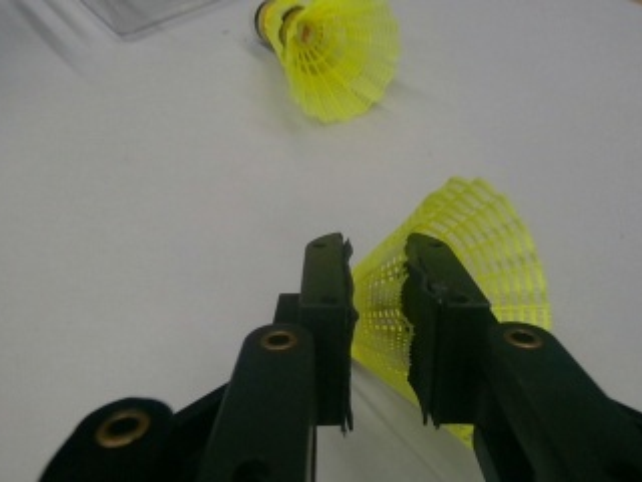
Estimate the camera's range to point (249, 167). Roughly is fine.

around 22cm

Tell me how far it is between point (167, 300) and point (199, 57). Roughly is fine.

around 18cm

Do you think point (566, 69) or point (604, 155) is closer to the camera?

point (604, 155)

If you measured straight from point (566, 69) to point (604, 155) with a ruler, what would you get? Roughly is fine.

around 8cm

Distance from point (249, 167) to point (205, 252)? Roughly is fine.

around 5cm

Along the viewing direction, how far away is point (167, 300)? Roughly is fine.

around 18cm

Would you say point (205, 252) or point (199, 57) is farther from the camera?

point (199, 57)

